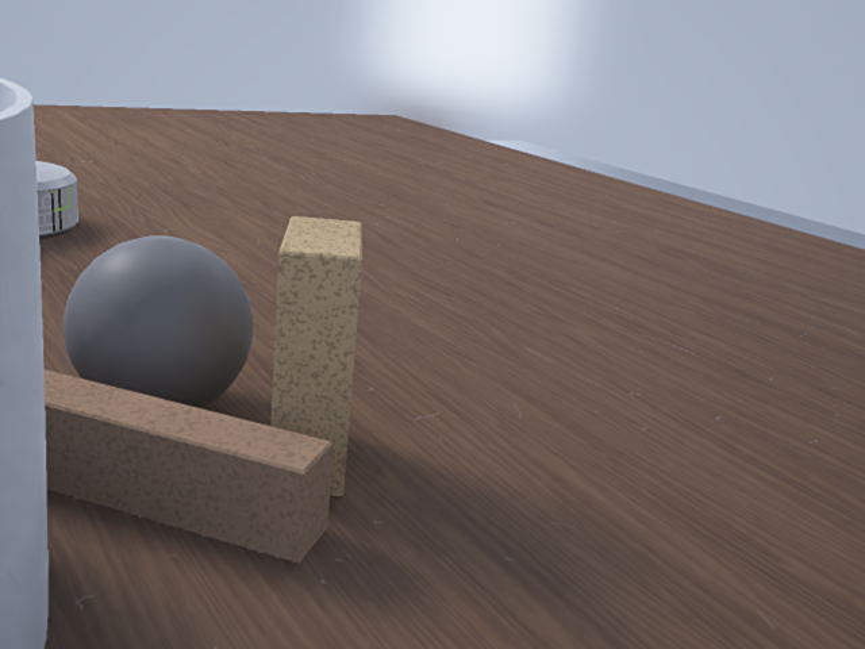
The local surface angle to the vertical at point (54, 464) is 0°.
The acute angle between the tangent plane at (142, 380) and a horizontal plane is 77°.
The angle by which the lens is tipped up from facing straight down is 70°.
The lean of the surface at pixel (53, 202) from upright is 0°.
